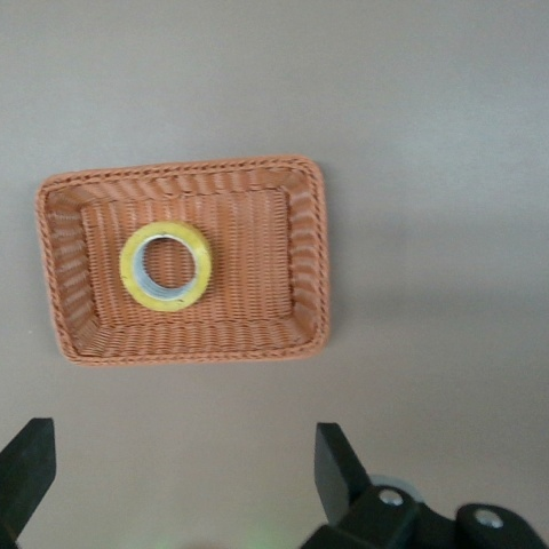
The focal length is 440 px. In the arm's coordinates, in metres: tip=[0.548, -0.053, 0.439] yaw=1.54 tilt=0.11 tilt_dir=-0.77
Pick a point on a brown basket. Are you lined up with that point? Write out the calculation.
Brown basket: at (257, 208)
Going straight down, the gripper lands at: (229, 271)
Gap right in the picture ≈ 0.038 m
Gap up in the picture ≈ 0.081 m
Picture right, in the arm's axes = (cos(yaw), sin(yaw)) = (cos(1.54), sin(1.54)) = (0.031, 1.000)
Picture up, in the arm's axes = (-sin(yaw), cos(yaw)) = (-1.000, 0.031)
Move = gap right × picture right + gap up × picture up = 0.038 × (0.031, 1.000) + 0.081 × (-1.000, 0.031) = (-0.080, 0.041) m
Target = tip + move = (0.548, -0.053) + (-0.080, 0.041) = (0.468, -0.012) m
Length of the move = √((-0.080)² + 0.041²) = 0.090 m
Lined up (within 0.02 m)? 0.090 ≥ 0.02, so no
